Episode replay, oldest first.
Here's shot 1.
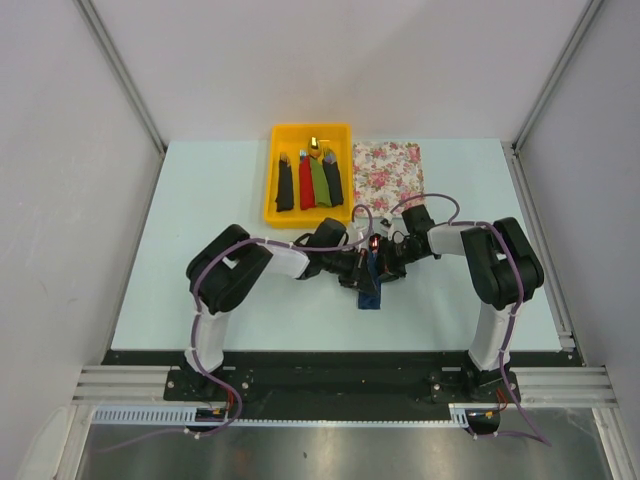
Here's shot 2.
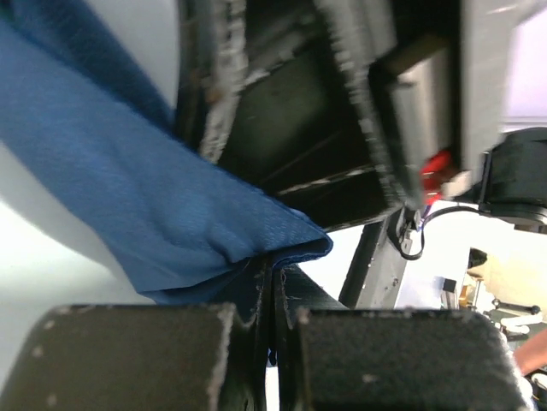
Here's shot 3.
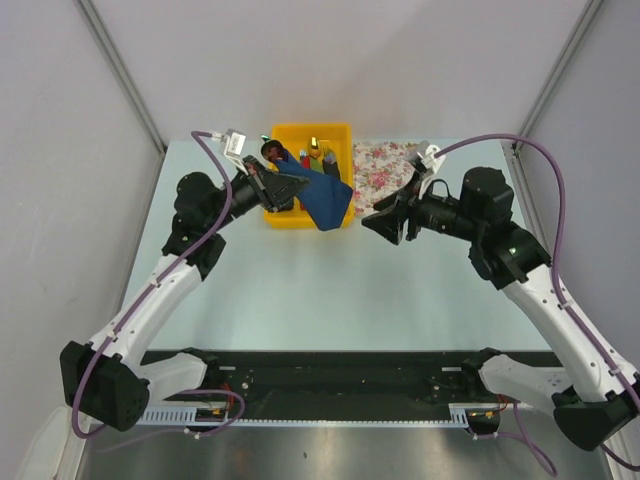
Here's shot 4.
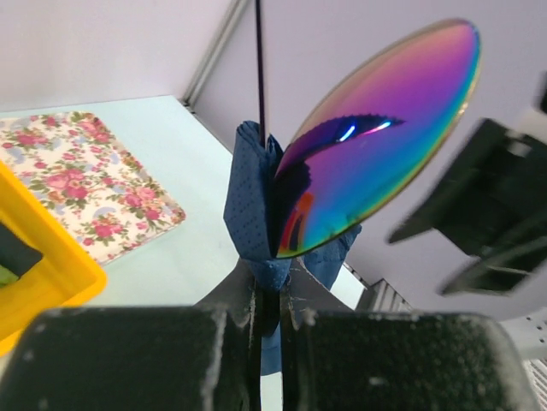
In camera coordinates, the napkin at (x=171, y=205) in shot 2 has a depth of 90 millimetres.
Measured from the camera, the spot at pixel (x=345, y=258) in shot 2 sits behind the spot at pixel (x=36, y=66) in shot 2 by 188 millimetres.
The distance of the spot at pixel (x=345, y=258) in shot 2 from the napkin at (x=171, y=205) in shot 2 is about 200 millimetres.
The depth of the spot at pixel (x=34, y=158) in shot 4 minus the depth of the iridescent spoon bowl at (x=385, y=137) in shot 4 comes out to 450 millimetres.
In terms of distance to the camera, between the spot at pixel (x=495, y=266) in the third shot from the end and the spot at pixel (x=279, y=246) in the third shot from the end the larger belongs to the spot at pixel (x=495, y=266) in the third shot from the end.
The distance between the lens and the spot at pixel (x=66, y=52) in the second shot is 88 millimetres.
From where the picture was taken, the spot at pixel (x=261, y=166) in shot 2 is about 87 millimetres away.
